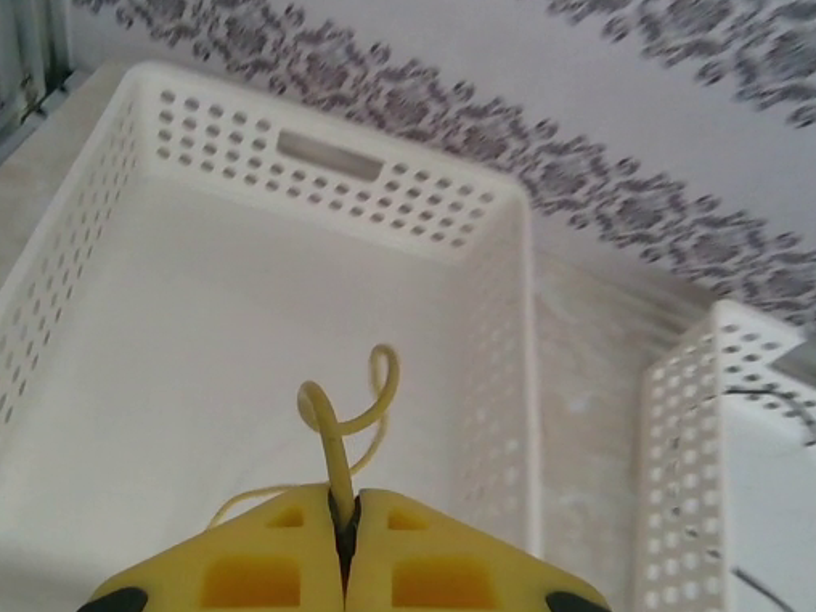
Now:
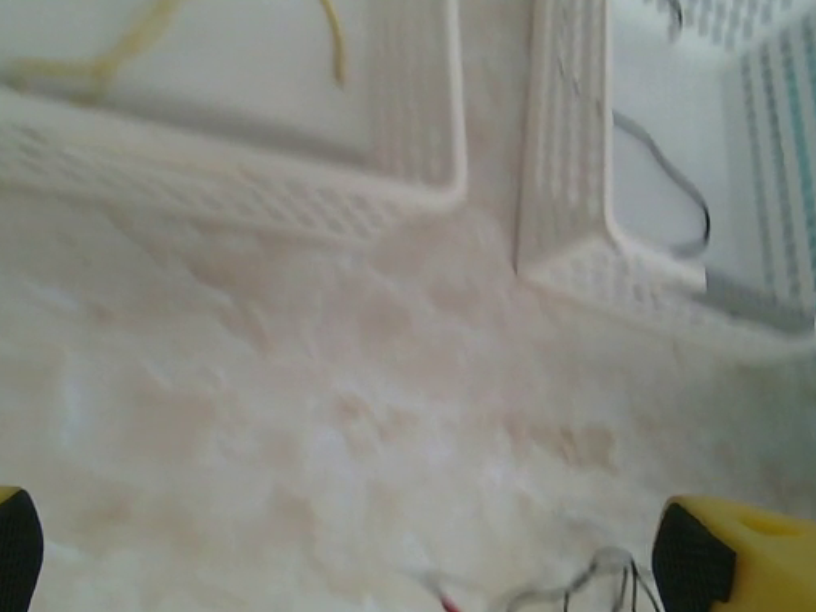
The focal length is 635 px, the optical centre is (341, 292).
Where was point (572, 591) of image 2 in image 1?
out of view
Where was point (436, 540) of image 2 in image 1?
out of view
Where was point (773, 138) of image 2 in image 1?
out of view
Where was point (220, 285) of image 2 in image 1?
out of view
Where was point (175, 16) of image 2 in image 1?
[250, 490]
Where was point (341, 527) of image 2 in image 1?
out of view
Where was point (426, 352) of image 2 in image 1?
out of view
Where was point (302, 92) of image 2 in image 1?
hidden
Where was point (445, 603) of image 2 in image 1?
out of view
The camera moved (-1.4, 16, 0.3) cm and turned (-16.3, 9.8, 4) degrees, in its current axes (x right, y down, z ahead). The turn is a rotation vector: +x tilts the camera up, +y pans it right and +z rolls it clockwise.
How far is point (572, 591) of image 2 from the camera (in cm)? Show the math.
Match in image 1: out of view, so can't triangulate
Estimated depth ≈ 32.1 cm
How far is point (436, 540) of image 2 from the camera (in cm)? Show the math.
Match in image 1: out of view, so can't triangulate
Estimated depth ≈ 30.1 cm
